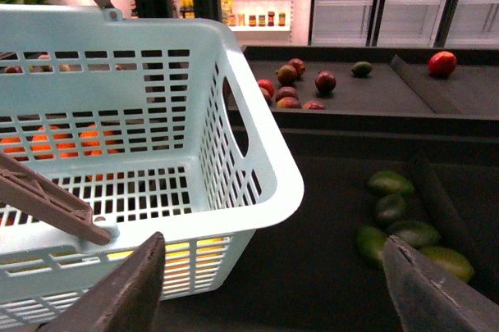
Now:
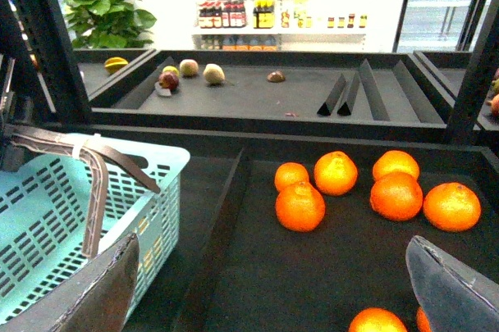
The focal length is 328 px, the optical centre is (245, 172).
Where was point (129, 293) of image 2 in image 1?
on the gripper
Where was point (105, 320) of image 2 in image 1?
on the gripper
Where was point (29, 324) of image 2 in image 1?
on the gripper
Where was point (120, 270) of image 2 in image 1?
on the gripper
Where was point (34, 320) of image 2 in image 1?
on the gripper
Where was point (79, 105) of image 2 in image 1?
hidden
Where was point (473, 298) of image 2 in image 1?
on the gripper
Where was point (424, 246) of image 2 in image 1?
on the gripper
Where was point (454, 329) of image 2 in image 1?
on the gripper
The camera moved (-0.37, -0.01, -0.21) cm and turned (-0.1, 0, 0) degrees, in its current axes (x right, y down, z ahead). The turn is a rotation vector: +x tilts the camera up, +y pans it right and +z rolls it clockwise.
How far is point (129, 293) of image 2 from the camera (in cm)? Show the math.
Same point in image 1: it moves with the camera, so can't triangulate
Depth ~ 9.2 cm
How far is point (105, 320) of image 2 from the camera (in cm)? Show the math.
Same point in image 1: it moves with the camera, so can't triangulate
Depth ~ 8.0 cm
